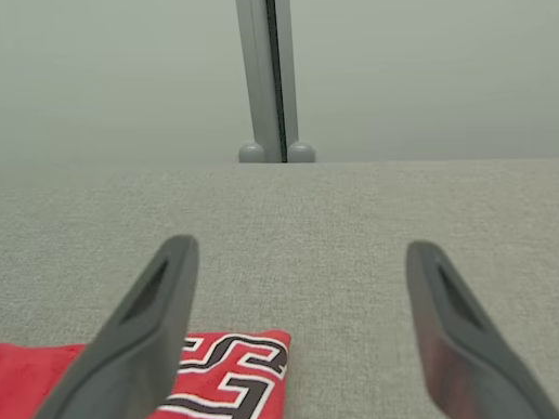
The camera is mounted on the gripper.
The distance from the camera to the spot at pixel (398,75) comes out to 66.8 centimetres.
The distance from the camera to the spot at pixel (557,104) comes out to 65.2 centimetres.
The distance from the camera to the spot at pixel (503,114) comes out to 67.1 centimetres.
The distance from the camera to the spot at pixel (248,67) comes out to 69.7 centimetres.
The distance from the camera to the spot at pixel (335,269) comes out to 31.5 centimetres.
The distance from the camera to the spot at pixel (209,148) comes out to 77.0 centimetres.
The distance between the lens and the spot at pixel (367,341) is 26.5 centimetres.
